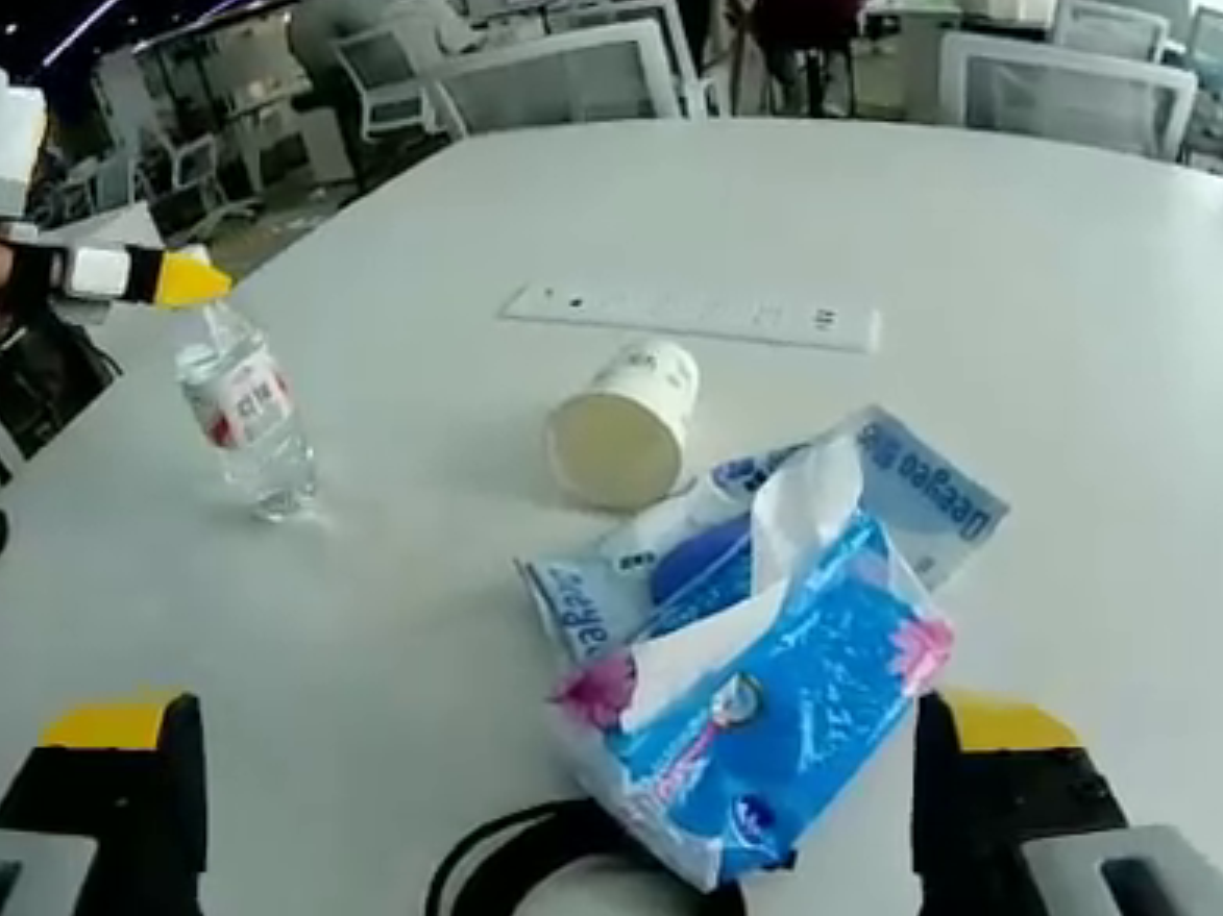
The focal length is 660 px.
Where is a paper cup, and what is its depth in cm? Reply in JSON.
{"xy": [617, 436], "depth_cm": 33.5}
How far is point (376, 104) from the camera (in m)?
3.16
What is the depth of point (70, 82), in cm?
397.6
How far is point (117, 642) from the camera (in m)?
0.34
